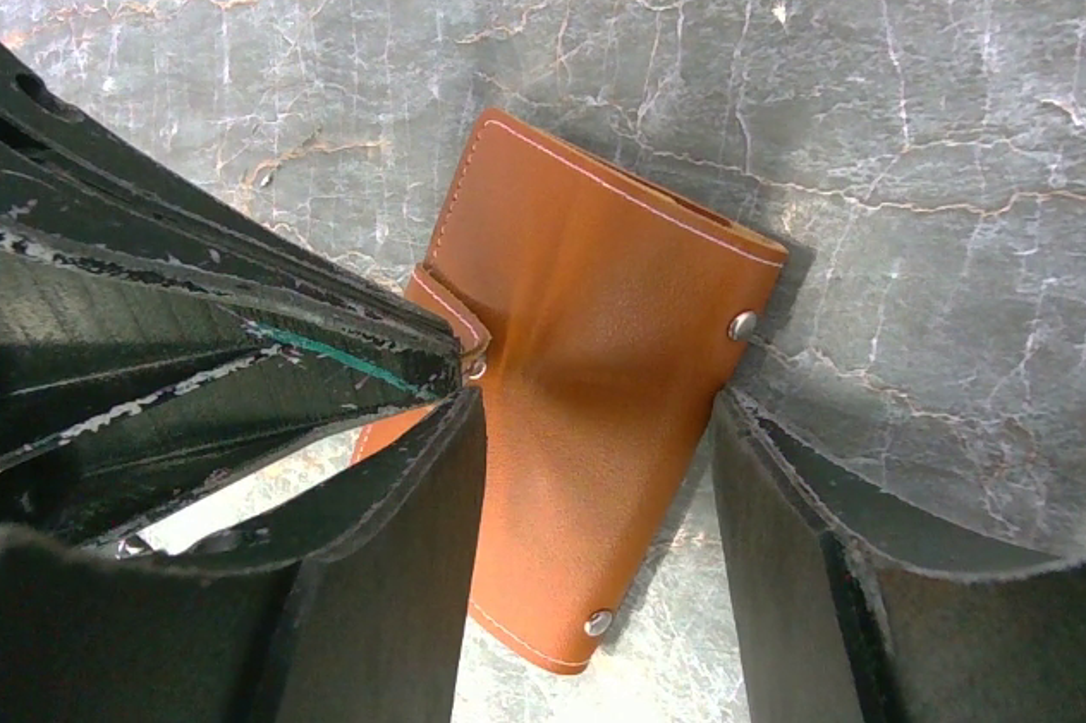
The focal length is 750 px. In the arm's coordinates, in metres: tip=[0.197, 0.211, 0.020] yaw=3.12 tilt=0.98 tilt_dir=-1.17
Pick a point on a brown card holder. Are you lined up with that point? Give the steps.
Brown card holder: pixel (591, 280)
Going straight down, the gripper lands at: (605, 398)
Offset right in the picture ≈ -0.001 m
Offset up in the picture ≈ 0.024 m
Picture right, in the arm's axes = (cos(yaw), sin(yaw)) = (cos(3.12), sin(3.12)) = (-1.000, 0.022)
Picture up, in the arm's axes = (-sin(yaw), cos(yaw)) = (-0.022, -1.000)
Move = offset right * picture right + offset up * picture up = -0.001 * (-1.000, 0.022) + 0.024 * (-0.022, -1.000) = (0.000, -0.024) m
New position = tip + move = (0.197, 0.211) + (0.000, -0.024) = (0.197, 0.187) m
Distance to move = sqrt(0.000^2 + (-0.024)^2) = 0.024 m
Lined up (within 0.02 m)? 0.024 >= 0.02, so no
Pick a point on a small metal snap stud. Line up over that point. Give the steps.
Small metal snap stud: pixel (744, 323)
Going straight down, the gripper lands at: (605, 398)
Offset right in the picture ≈ 0.028 m
Offset up in the picture ≈ 0.016 m
Picture right, in the arm's axes = (cos(yaw), sin(yaw)) = (cos(3.12), sin(3.12)) = (-1.000, 0.022)
Picture up, in the arm's axes = (-sin(yaw), cos(yaw)) = (-0.022, -1.000)
Move = offset right * picture right + offset up * picture up = 0.028 * (-1.000, 0.022) + 0.016 * (-0.022, -1.000) = (-0.028, -0.015) m
New position = tip + move = (0.197, 0.211) + (-0.028, -0.015) = (0.169, 0.196) m
Distance to move = sqrt((-0.028)^2 + (-0.015)^2) = 0.032 m
Lined up before the move (within 0.02 m)? 0.032 >= 0.02, so no
